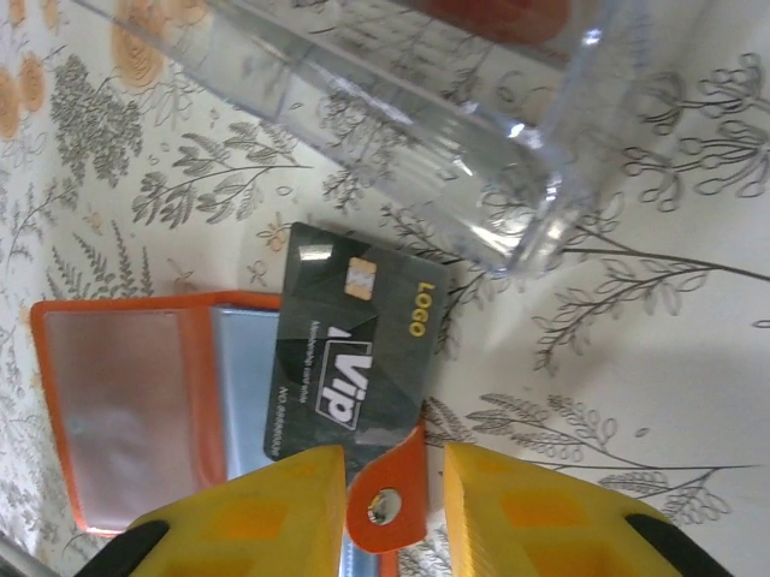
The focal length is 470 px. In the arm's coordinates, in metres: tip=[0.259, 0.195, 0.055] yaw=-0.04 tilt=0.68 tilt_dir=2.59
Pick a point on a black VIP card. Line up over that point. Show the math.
Black VIP card: pixel (362, 303)
Where the gripper would land: (484, 400)
Error right in the image: about -0.033 m
Error up in the image: about 0.026 m
Image right, in the arm's axes = (cos(yaw), sin(yaw)) = (cos(-0.04), sin(-0.04)) = (0.999, -0.040)
Image up, in the arm's axes = (-sin(yaw), cos(yaw)) = (0.040, 0.999)
Move = error right * image right + error up * image up = -0.033 * (0.999, -0.040) + 0.026 * (0.040, 0.999) = (-0.032, 0.027) m
Target = tip + move = (0.259, 0.195) + (-0.032, 0.027) = (0.227, 0.222) m
Distance to move = sqrt((-0.032)^2 + 0.027^2) = 0.042 m
Lined up already (within 0.02 m)? 0.042 >= 0.02, so no
